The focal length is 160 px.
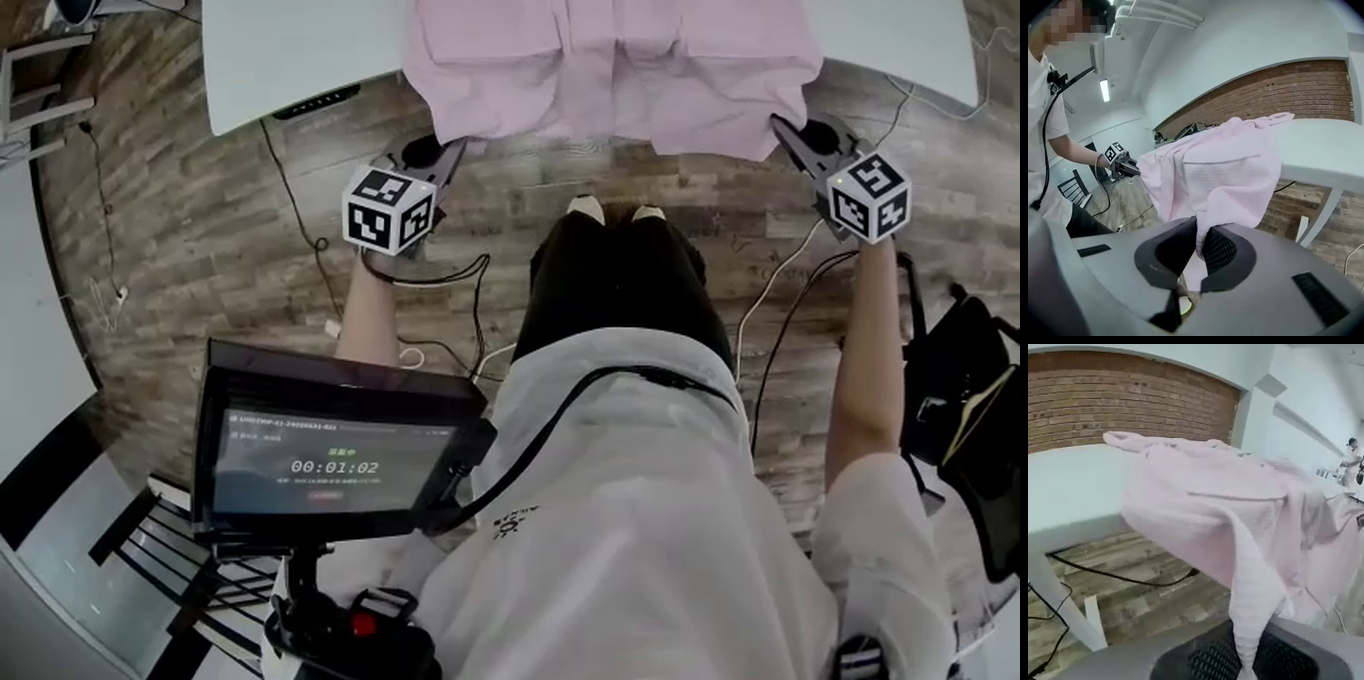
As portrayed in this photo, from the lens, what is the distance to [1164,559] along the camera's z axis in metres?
1.307

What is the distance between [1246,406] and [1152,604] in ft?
6.911

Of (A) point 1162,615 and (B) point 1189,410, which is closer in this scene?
(A) point 1162,615

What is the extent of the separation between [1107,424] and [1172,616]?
151.9 centimetres

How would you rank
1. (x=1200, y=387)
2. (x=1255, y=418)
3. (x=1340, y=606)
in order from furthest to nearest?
(x=1255, y=418) → (x=1200, y=387) → (x=1340, y=606)

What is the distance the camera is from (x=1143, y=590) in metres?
1.042

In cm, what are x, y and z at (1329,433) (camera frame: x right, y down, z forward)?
(303.2, -207.4, 294.7)

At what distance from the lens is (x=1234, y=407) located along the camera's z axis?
179.0 cm

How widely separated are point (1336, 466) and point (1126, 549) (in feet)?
20.982

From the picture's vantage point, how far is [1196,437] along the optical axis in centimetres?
174.9

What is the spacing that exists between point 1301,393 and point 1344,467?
2708mm

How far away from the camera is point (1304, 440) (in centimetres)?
276.7

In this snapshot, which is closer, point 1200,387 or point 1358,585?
point 1358,585

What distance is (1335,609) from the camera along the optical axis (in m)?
0.780

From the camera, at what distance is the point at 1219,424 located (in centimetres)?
181.0

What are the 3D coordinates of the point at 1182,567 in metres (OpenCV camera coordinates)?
(-0.111, 0.424, 1.226)

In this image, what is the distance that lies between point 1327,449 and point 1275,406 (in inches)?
110.26

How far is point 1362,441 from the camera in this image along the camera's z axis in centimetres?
358.9

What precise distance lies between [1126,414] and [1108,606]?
4.765ft

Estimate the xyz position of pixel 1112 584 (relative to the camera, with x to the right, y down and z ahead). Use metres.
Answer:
(-0.604, 0.477, 1.075)

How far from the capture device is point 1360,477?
303.1 centimetres

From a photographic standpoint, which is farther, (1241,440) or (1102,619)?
(1241,440)

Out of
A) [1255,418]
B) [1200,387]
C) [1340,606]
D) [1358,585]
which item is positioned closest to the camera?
[1340,606]
